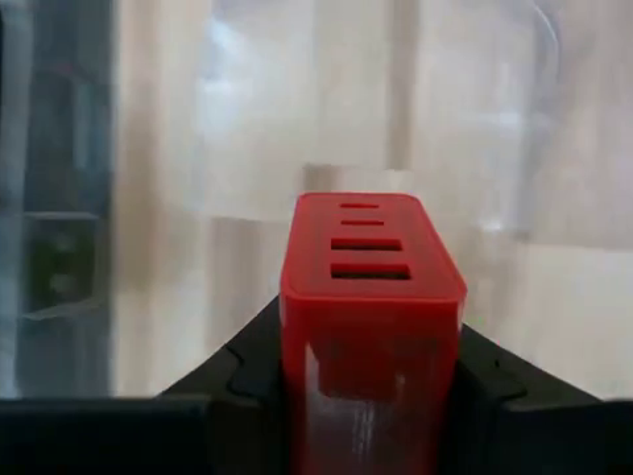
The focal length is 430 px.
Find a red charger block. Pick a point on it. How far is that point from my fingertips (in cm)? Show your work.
Where the fingertips would meet: pixel (350, 313), depth ≈ 10.9 cm
Red charger block: pixel (372, 285), depth ≈ 6.6 cm
Ahead = object depth − fingertip depth = 6.6 − 10.9 = -4.3 cm
Right of the fingertips ≈ -0.1 cm
Down from the fingertips ≈ -1.2 cm
Straight-line distance = √(ahead² + right² + down²) = √((-4.3)² + (-0.1)² + (-1.2)²) = 4.5 cm
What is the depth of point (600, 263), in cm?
16.2
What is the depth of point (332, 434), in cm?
7.0
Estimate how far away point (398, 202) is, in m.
0.107
